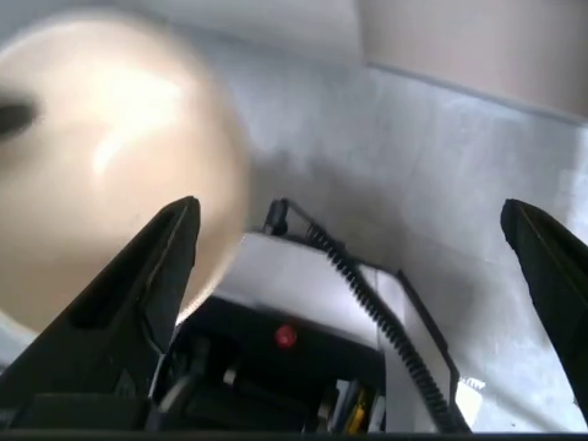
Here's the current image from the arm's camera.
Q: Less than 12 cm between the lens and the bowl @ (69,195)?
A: no
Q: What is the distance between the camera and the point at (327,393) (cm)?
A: 53.0 cm
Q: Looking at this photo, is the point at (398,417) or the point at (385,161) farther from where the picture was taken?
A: the point at (385,161)
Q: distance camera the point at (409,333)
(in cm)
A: 48.1 cm
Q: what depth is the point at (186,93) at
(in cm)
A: 23.3 cm
